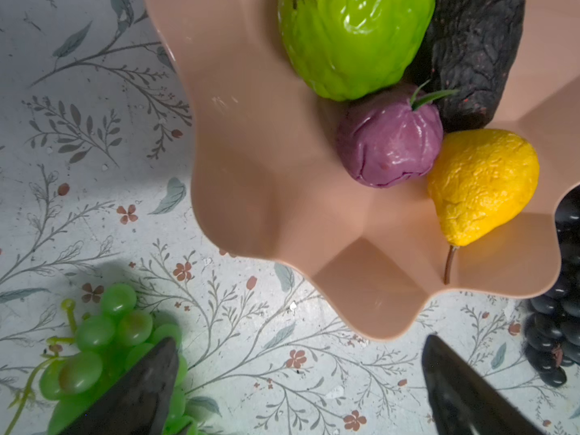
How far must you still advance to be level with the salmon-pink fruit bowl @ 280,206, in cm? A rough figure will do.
The salmon-pink fruit bowl @ 280,206 is 7 cm ahead.
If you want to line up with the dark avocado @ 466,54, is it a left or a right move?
Right, that's it.
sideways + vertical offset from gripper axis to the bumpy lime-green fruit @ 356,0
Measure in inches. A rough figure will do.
The gripper should go 1 in right and 4 in up.
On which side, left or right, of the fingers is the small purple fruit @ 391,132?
Right!
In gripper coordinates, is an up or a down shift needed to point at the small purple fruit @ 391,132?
To aim directly at the small purple fruit @ 391,132, the end effector must shift, in its own frame, up.
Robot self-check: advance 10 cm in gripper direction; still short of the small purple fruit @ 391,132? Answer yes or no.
No.
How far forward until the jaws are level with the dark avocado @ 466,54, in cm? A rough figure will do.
About 9 cm along the axis.
